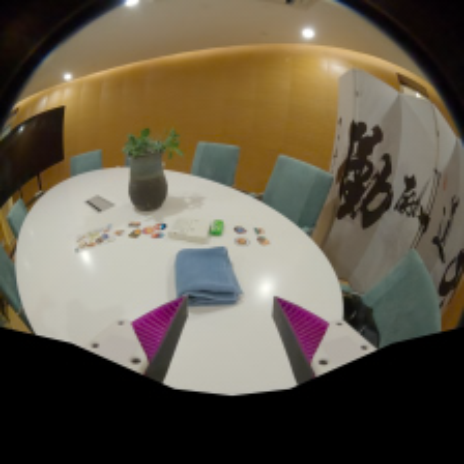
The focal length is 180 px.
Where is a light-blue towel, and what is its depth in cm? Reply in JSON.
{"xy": [208, 278], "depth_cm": 46.1}
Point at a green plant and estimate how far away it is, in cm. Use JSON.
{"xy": [141, 146], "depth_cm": 65.6}
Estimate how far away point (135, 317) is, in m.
0.375
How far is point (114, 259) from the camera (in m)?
0.529
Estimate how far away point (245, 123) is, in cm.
248.5
